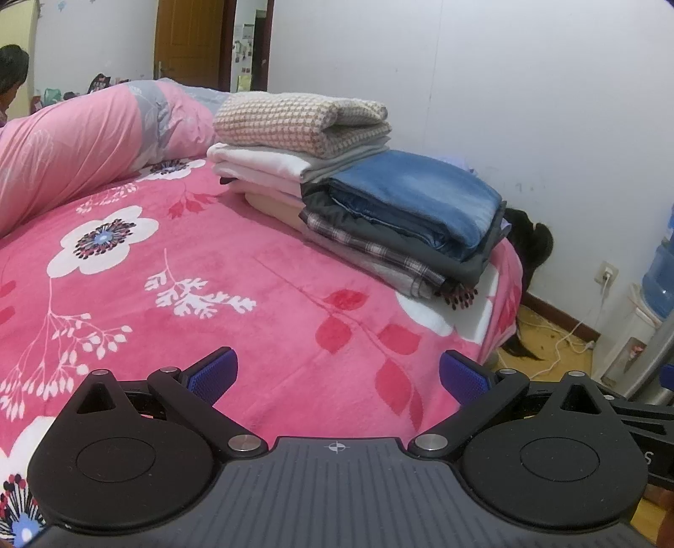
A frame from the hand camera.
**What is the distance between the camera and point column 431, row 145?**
About 123.3 centimetres from the camera.

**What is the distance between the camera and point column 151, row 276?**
About 38.1 centimetres from the camera.

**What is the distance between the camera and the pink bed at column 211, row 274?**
About 39.7 centimetres from the camera.

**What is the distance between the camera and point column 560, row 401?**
About 6.7 centimetres from the camera.

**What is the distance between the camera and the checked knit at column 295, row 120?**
About 40.8 centimetres from the camera.

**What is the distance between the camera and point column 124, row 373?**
About 24.3 centimetres from the camera.

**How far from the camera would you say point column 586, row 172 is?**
Approximately 83.2 centimetres.

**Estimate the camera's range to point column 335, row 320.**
Maybe 34.1 centimetres.

